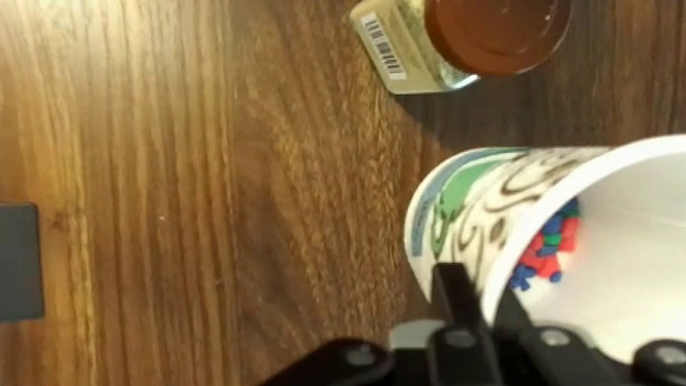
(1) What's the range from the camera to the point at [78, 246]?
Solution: approximately 301 millimetres
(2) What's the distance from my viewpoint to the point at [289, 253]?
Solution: approximately 321 millimetres
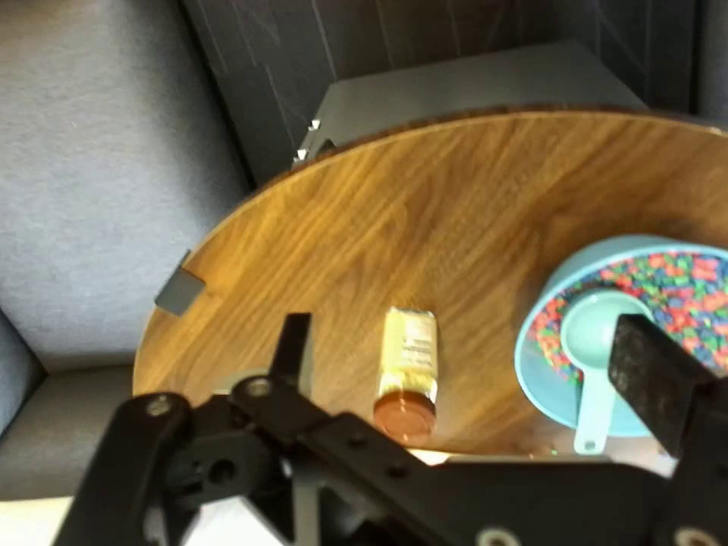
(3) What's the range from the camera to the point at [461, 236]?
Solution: approximately 420 millimetres
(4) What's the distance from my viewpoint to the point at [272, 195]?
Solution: approximately 416 millimetres
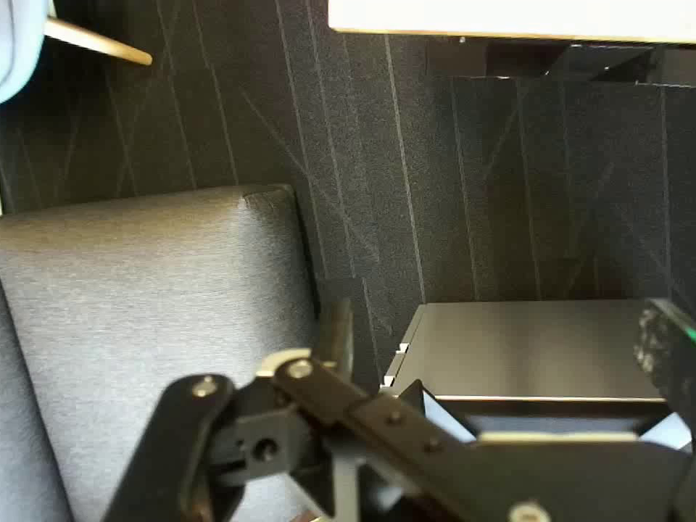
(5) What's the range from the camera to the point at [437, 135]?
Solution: approximately 1319 millimetres
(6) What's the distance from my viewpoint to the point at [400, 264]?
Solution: approximately 1426 millimetres
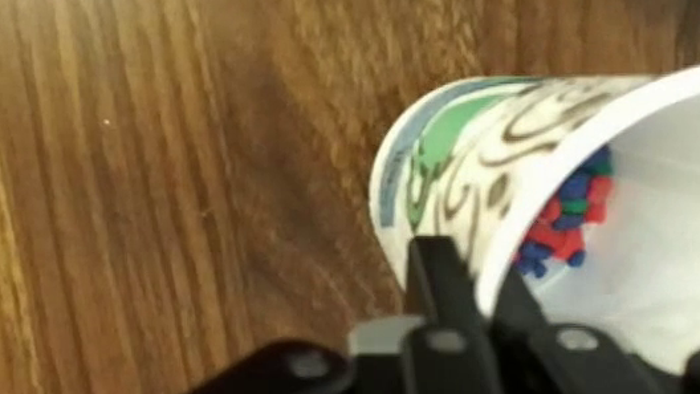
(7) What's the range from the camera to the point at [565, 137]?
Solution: approximately 153 millimetres
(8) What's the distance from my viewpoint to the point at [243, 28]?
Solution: approximately 267 millimetres
